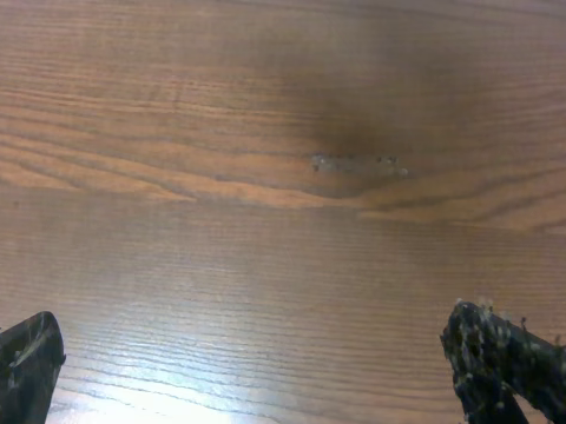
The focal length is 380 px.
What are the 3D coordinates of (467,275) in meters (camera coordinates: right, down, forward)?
(0.149, 0.052, 0.329)

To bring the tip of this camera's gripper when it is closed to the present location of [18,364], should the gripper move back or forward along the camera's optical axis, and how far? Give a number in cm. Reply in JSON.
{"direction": "back", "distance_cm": 2.2}

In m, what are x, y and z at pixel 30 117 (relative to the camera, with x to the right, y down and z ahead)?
(-0.236, -0.089, 0.333)

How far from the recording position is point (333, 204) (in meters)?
0.333

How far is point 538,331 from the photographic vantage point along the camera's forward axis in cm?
32.4

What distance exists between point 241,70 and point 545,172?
27.8 cm

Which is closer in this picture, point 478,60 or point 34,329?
point 34,329

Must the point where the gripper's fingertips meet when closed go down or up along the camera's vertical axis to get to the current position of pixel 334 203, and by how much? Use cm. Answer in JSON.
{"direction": "up", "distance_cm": 4.2}

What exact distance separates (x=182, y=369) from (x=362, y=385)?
0.474ft

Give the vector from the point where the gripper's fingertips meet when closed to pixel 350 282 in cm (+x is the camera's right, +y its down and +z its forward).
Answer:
(6.5, 2.3, 22.8)

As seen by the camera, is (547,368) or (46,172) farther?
(46,172)

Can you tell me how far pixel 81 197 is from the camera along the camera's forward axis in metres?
0.323

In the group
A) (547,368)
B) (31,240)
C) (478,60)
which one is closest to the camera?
(547,368)

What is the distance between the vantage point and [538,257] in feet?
1.095

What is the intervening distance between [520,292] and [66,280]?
37.7 centimetres

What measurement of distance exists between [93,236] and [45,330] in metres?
0.260

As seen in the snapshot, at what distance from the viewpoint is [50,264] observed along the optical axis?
0.312 m

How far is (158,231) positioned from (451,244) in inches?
9.69

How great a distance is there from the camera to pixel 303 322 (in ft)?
1.035

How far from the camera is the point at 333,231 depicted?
32.9 cm

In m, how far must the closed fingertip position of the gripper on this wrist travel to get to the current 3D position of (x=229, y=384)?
0.237

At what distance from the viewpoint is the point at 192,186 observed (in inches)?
12.98

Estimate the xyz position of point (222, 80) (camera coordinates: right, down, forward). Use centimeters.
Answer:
(-5.6, -12.1, 34.7)

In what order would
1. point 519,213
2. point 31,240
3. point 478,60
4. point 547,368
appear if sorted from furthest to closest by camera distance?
point 478,60
point 519,213
point 31,240
point 547,368

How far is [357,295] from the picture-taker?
1.054 feet

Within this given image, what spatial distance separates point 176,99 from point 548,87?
33.2cm

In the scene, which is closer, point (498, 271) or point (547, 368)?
point (547, 368)
